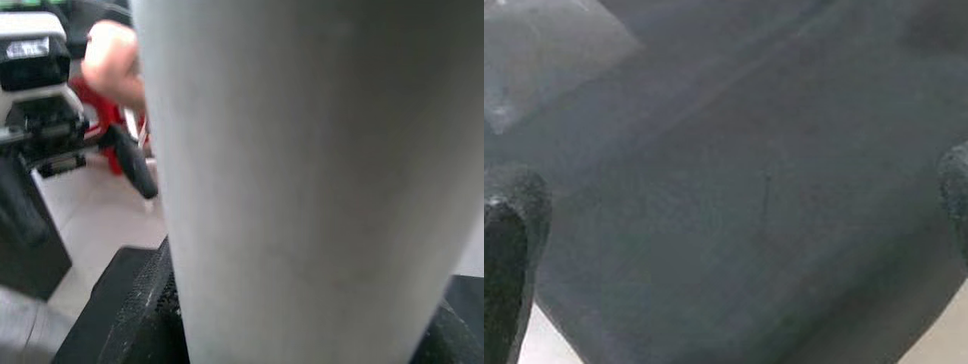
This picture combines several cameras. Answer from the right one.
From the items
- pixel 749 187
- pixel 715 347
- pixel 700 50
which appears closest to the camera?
pixel 715 347

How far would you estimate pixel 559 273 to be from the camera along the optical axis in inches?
6.50

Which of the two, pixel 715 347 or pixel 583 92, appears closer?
pixel 715 347

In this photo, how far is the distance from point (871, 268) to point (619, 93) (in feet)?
0.311

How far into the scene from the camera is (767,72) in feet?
0.696

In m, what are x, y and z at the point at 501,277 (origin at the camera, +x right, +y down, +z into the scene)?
(-0.029, 0.012, 0.082)

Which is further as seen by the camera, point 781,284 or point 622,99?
point 622,99

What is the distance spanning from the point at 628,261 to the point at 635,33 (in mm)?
90

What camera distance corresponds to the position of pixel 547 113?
0.196 metres

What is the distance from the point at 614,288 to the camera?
0.163 meters

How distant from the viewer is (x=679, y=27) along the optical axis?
0.223 meters

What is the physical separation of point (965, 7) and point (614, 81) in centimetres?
13.7

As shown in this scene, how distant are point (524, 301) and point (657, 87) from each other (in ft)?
0.406

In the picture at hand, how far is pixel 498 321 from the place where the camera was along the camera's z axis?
0.081m

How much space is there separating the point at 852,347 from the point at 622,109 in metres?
0.098

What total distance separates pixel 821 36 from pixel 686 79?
0.054m

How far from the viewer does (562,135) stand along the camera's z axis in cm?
19.1

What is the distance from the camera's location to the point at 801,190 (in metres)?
0.185

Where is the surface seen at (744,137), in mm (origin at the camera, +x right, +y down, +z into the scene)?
(5, -14, 195)

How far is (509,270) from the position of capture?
0.276 ft

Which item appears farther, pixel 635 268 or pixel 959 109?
pixel 959 109

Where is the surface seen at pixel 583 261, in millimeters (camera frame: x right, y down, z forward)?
(-38, 20, 167)

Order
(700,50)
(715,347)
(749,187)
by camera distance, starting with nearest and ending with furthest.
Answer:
(715,347) < (749,187) < (700,50)
